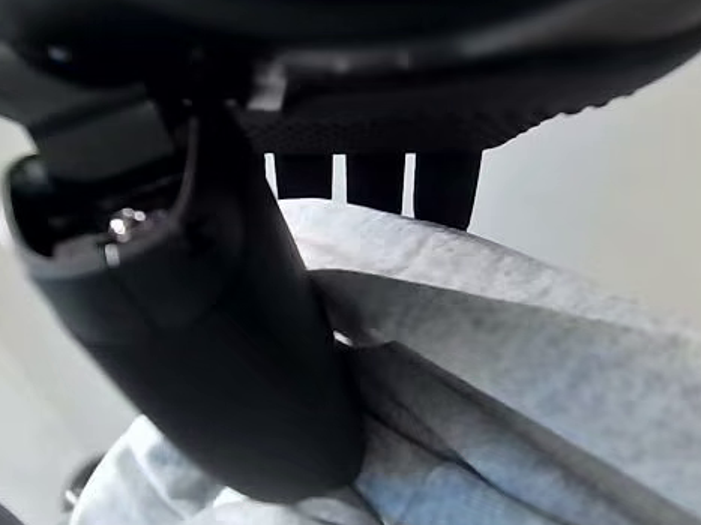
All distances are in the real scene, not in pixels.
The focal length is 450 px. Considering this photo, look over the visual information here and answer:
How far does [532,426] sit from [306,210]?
7.0 centimetres

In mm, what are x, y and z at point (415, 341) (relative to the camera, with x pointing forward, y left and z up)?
(84, -12, -15)

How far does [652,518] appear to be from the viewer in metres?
0.067

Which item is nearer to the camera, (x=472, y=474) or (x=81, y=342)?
(x=81, y=342)

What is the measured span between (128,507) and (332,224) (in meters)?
0.080

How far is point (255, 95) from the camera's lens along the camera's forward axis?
0.200 ft

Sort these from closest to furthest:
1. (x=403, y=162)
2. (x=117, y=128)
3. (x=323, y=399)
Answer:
(x=117, y=128) → (x=323, y=399) → (x=403, y=162)

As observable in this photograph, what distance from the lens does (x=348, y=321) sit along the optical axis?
89 mm

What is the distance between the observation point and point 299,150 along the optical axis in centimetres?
9.2

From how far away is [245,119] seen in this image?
0.075 metres

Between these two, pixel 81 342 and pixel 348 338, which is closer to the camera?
pixel 81 342

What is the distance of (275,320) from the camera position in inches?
2.71

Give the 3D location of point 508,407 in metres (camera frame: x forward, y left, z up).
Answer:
(0.078, -0.026, -0.025)

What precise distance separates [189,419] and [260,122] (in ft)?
0.166

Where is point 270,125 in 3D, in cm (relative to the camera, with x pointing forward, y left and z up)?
(7.9, 1.4, 2.3)

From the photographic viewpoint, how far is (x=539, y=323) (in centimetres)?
7.7

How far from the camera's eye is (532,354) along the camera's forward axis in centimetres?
7.6

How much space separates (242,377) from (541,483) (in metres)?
0.052

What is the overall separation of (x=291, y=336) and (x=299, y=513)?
0.038 meters

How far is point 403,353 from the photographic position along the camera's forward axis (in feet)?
0.290

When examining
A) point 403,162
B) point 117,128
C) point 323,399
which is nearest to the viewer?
point 117,128
